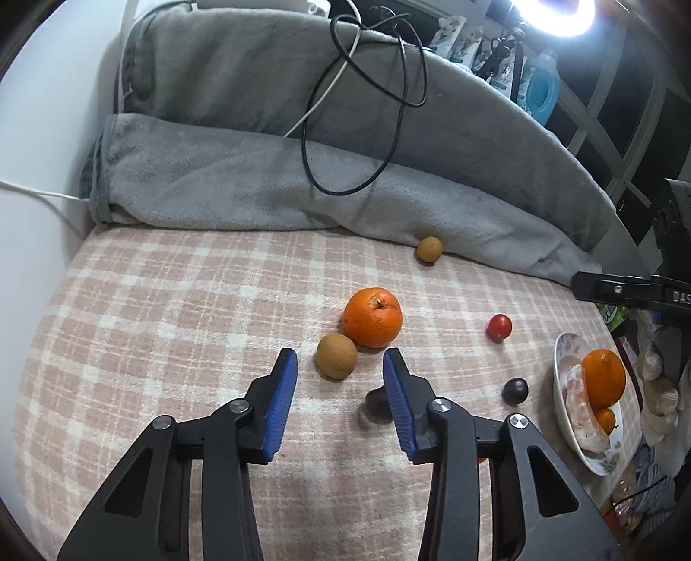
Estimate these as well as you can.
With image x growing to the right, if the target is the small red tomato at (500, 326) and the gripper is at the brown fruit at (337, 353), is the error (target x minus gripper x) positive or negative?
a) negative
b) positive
b
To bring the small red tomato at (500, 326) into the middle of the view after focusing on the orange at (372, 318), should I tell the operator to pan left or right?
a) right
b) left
a
